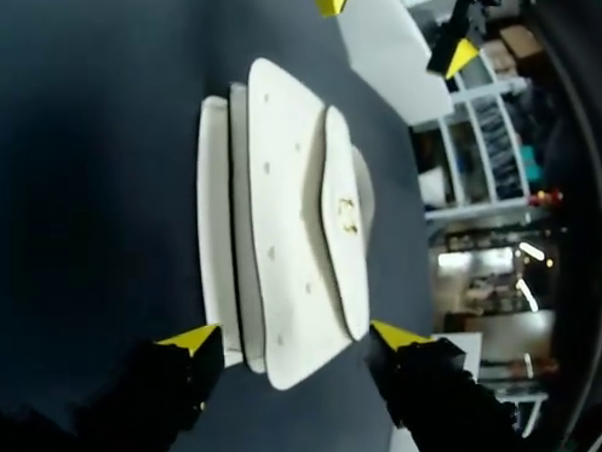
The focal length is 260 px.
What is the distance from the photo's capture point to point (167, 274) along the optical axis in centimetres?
14.2

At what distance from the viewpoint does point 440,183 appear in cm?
222.4

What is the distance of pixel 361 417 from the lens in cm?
28.9

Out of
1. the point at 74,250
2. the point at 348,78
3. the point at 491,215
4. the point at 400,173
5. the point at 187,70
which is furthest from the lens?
the point at 491,215

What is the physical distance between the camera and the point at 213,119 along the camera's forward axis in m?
0.17

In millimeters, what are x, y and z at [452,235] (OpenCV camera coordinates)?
(1600, 96, 2386)

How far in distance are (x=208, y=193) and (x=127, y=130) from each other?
72mm

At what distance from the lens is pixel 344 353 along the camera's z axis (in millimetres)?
271

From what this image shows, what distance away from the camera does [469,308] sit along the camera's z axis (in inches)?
136.97

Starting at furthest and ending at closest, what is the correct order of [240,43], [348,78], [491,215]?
[491,215] > [348,78] > [240,43]

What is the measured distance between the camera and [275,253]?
0.448ft

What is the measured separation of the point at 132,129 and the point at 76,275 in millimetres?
97

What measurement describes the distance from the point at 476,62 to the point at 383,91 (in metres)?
3.10

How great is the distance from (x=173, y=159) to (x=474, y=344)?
0.69m

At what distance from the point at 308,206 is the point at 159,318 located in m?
0.12

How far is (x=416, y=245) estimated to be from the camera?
524 millimetres

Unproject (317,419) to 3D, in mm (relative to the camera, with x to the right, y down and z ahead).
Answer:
(20, 210, 221)

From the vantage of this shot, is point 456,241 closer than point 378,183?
No

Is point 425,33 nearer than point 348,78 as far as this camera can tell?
No

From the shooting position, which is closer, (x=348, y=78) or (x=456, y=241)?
(x=348, y=78)

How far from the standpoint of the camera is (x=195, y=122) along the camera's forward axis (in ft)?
0.56

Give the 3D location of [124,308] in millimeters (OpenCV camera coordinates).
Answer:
(-101, 47, 116)

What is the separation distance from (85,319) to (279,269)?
11.6 centimetres
